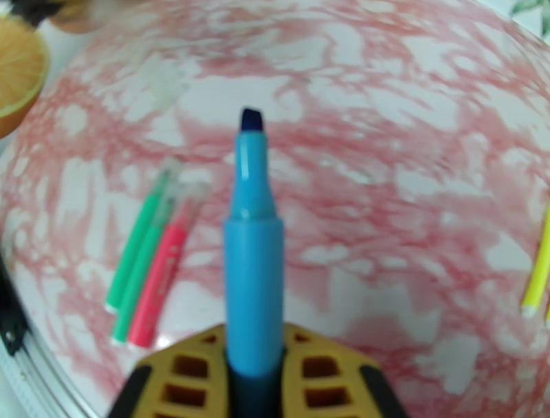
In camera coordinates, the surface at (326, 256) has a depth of 18 cm.
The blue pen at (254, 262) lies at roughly 6 cm from the camera.
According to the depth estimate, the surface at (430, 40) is 23 cm from the camera.
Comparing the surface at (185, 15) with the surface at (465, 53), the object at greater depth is the surface at (185, 15).
